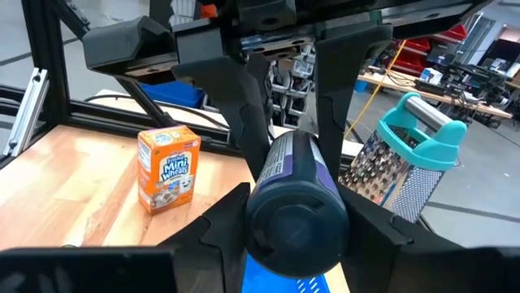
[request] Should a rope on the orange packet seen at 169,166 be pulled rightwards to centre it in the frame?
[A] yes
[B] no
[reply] A
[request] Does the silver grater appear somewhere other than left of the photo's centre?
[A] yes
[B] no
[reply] A
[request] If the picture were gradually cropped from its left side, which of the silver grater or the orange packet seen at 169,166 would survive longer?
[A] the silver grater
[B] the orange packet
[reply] A
